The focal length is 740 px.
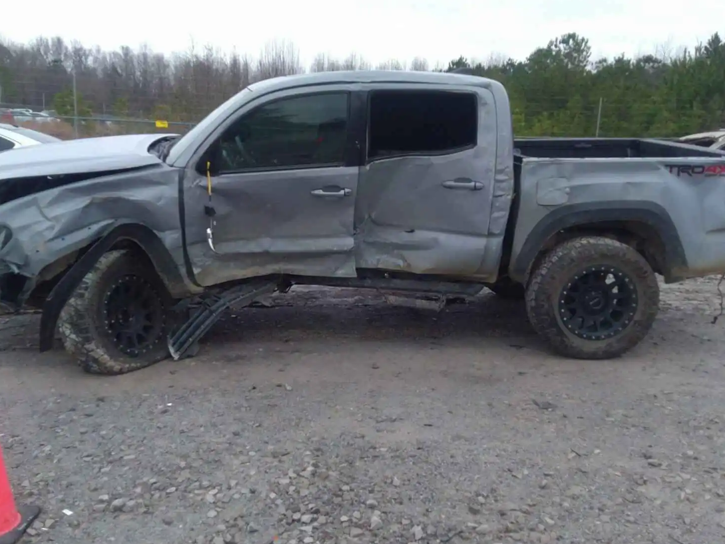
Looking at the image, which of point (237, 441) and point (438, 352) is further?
point (438, 352)

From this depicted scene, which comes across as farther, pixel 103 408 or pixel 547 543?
pixel 103 408

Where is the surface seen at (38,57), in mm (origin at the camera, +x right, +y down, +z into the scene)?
(-10495, -6943, 23912)

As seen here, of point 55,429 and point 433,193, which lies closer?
point 55,429

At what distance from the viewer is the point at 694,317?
22.5ft

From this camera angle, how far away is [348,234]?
5.39 m

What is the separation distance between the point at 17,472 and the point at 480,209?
11.3 ft

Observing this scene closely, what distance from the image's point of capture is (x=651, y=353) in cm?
587

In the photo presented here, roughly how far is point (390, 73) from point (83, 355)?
2.99 metres

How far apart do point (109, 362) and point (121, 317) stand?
1.10 ft

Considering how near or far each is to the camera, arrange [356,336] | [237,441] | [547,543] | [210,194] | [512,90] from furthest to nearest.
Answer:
[512,90] > [356,336] > [210,194] > [237,441] > [547,543]

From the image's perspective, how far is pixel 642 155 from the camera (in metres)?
7.04

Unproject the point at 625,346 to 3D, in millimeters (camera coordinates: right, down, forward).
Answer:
(2006, 566, 5646)

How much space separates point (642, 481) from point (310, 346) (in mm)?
2777

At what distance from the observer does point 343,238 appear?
17.7ft

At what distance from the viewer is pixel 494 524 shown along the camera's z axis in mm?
3440

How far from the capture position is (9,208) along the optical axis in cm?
488

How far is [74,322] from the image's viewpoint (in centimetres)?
492

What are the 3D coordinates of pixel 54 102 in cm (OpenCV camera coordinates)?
(-855, -469, 2047)

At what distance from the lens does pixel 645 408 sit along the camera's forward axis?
15.6 feet

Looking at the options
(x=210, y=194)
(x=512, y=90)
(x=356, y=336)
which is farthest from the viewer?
(x=512, y=90)

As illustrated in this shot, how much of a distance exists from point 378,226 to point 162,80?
1860cm

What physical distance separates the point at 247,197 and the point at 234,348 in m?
1.26
